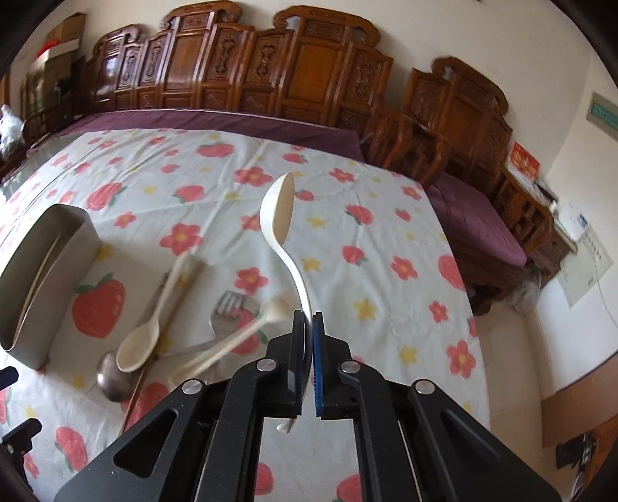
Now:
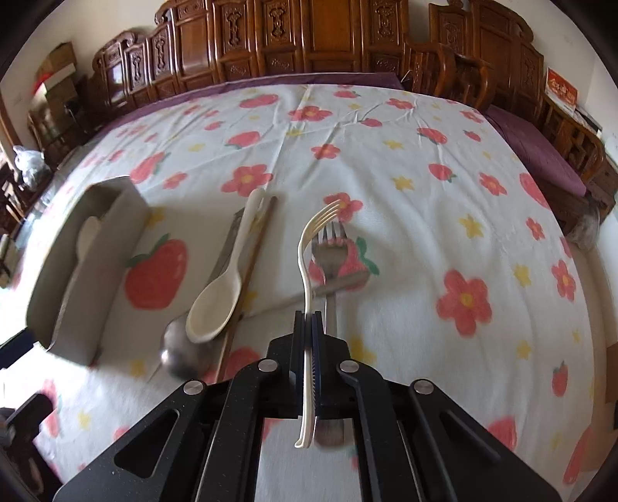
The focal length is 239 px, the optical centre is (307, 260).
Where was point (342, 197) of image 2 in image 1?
[253, 272]
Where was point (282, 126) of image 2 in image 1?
[225, 186]
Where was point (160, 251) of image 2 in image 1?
[104, 287]
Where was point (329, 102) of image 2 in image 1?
[275, 166]
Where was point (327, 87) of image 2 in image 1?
[281, 147]
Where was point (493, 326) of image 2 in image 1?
hidden
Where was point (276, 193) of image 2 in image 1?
[202, 258]
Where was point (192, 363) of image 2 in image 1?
[123, 387]
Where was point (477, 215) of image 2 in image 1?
[375, 299]
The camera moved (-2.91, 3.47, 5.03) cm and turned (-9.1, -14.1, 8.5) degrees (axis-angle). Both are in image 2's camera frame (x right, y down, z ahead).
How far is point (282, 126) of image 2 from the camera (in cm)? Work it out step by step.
Match in image 1: (225, 186)
Lens distortion: too large to triangulate
Depth by eye ~ 31.0 cm
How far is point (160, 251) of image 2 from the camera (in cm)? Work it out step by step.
Match in image 1: (104, 287)
Lens distortion: too large to triangulate
Depth by eye ~ 20.4 cm
